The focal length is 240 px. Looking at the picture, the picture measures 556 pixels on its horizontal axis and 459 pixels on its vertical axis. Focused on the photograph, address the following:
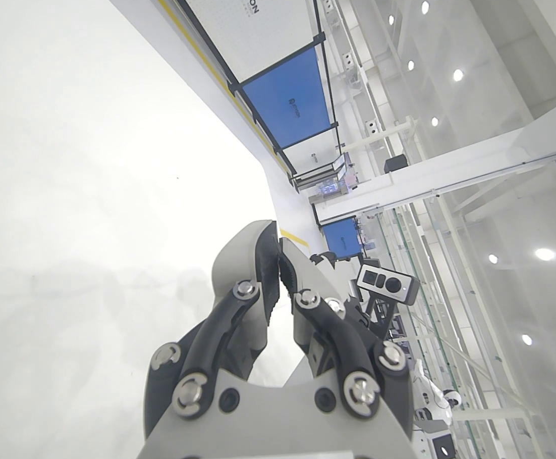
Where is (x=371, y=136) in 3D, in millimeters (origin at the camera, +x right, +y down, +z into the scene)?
(1647, -1647, 4088)

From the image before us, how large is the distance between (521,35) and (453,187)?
5.467ft

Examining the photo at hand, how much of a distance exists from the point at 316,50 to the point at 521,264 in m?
3.68

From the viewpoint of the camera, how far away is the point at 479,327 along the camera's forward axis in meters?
3.75

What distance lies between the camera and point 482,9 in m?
2.67

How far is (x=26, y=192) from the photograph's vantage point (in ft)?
0.53

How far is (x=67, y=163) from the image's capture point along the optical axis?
193 mm

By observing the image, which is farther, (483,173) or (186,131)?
(483,173)

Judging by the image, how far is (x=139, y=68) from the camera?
12.36 inches

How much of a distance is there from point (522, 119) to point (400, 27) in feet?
9.74

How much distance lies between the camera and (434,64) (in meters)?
3.62

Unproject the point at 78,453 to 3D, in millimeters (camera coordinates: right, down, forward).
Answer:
(-132, 147, 137)

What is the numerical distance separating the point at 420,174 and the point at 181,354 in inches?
137.02

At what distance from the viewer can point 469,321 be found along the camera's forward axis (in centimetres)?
393.7

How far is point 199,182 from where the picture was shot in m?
0.37

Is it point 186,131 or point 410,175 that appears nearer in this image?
point 186,131

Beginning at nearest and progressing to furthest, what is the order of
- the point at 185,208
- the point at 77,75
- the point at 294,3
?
the point at 77,75 < the point at 185,208 < the point at 294,3

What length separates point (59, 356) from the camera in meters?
0.15

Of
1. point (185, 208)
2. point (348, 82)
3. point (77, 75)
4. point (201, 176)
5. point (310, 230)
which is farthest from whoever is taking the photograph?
point (348, 82)

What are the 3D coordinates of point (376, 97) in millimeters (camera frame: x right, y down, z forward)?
(2065, -2770, 4888)

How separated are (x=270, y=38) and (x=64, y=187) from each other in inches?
86.48

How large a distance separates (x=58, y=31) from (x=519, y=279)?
4.61 meters

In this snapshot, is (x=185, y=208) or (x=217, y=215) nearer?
(x=185, y=208)
